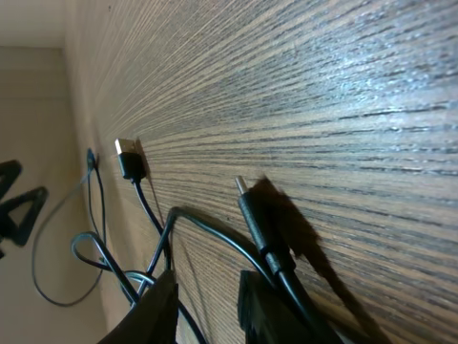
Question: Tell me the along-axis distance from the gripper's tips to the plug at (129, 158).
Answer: Approximately 10.5 cm.

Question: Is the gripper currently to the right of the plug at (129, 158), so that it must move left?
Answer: Yes.

